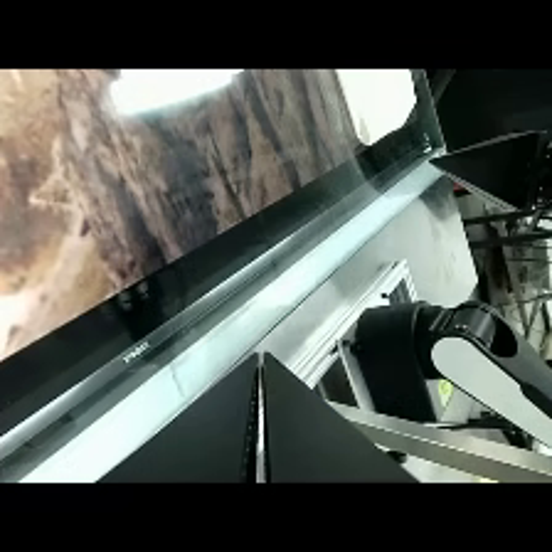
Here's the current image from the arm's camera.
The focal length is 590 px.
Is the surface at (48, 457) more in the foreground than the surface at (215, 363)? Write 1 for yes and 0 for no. 1
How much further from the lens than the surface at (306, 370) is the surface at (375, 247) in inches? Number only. 8.4
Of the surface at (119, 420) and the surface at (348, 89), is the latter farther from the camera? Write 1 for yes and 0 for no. 1
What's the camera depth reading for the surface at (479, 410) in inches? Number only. 122.3
